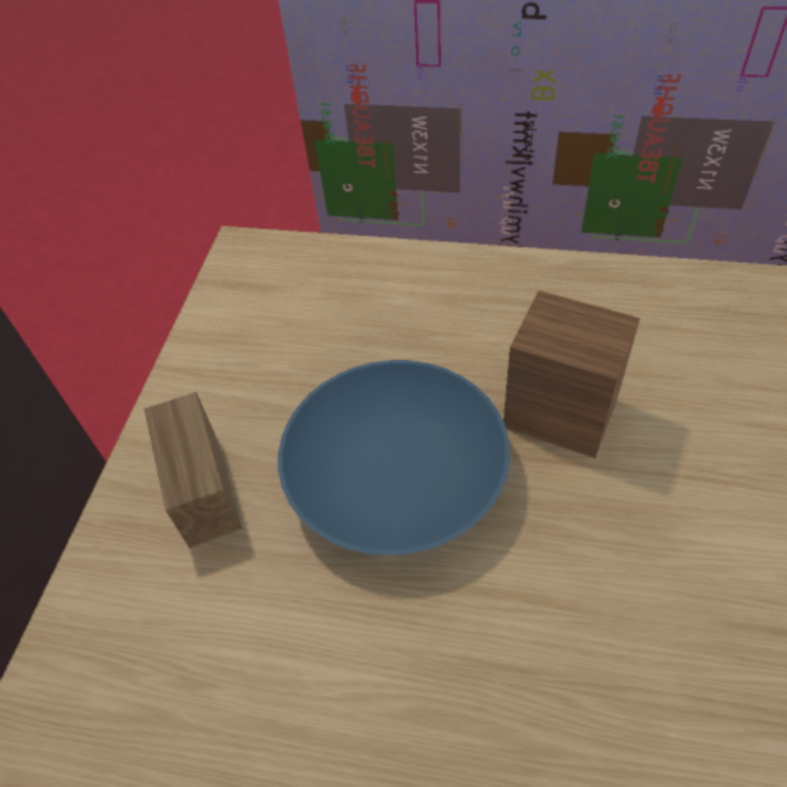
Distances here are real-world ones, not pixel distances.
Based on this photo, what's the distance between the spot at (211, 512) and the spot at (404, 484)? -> Roughly 4.8 inches
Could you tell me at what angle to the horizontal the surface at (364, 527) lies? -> Roughly 28 deg
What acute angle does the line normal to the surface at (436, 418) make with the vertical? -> Roughly 29 deg
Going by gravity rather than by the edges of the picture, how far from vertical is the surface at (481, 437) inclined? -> Roughly 47 deg
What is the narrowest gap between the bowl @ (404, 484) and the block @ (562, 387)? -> Roughly 0.3 inches
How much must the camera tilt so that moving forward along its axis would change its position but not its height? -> Roughly 52 deg
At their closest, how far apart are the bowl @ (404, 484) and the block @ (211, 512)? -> Roughly 1.3 inches
